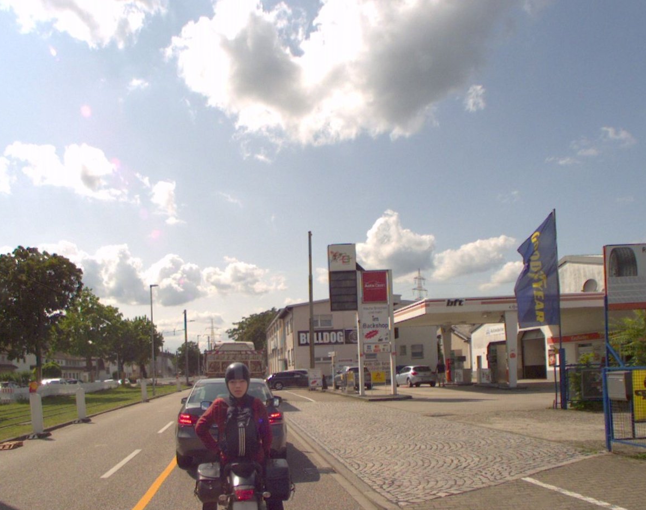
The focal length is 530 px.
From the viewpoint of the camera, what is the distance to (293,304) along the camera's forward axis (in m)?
49.9

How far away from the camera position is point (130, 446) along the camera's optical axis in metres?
10.4

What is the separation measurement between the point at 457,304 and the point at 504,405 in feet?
36.9

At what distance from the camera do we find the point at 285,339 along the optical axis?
5900 cm

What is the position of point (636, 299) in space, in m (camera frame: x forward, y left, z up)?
(9.26, -4.75, -0.78)

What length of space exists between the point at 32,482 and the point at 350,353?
145 feet

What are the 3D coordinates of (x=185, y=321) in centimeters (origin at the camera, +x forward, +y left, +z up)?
(6784, 1831, -837)

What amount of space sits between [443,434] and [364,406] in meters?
9.49

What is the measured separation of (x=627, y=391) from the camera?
836 cm

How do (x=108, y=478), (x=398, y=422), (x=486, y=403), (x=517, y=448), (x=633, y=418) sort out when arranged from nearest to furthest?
(x=108, y=478)
(x=633, y=418)
(x=517, y=448)
(x=398, y=422)
(x=486, y=403)

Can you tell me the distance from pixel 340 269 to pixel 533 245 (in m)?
9.72

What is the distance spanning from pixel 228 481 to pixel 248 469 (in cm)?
23

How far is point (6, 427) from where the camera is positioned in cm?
1527

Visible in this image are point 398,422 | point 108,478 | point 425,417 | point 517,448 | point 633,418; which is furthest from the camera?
point 425,417

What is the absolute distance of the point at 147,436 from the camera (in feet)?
39.5

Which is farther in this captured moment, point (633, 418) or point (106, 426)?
point (106, 426)

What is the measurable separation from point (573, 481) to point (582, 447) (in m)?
2.76

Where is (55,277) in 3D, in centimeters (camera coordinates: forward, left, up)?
(3744, 2004, -139)

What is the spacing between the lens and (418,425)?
13.1 metres

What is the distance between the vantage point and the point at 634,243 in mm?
9392

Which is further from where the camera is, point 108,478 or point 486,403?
point 486,403

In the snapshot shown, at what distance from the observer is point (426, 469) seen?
758 cm

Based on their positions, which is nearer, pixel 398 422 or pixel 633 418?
pixel 633 418
